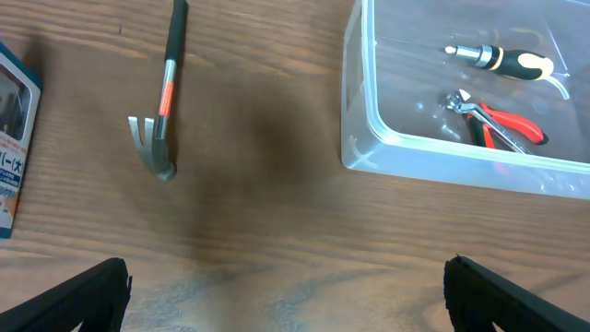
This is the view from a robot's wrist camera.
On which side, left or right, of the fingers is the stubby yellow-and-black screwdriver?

Right.

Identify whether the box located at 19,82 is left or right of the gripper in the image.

Left.

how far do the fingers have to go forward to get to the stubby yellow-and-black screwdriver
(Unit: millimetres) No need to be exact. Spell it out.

Two hundred seventy-six millimetres.

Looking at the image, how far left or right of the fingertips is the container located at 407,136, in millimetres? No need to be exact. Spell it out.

Right sixty-nine millimetres.

